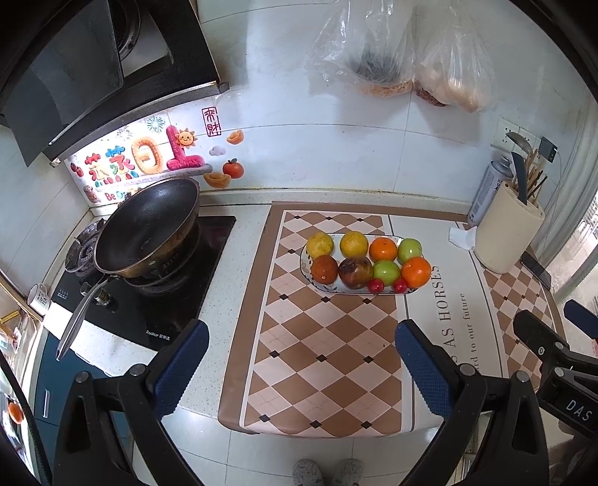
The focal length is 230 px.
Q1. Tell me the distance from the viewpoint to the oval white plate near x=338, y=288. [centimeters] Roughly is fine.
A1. 44 cm

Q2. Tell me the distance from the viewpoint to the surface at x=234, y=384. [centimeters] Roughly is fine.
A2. 34 cm

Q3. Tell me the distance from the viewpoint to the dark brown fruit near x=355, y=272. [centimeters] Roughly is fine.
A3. 40 cm

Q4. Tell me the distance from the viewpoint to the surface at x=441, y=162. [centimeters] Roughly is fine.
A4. 49 cm

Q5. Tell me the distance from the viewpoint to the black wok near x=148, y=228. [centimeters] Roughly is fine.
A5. 52 cm

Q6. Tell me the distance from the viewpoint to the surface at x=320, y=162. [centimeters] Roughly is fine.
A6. 55 cm

